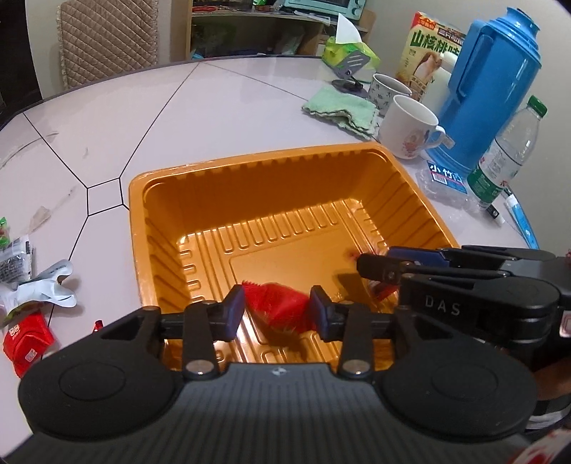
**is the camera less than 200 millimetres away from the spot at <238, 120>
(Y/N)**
N.

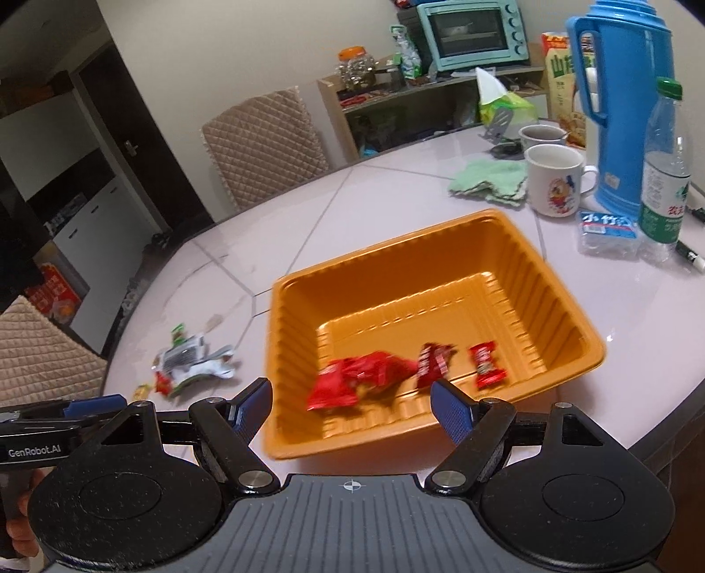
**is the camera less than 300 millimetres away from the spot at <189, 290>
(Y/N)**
N.

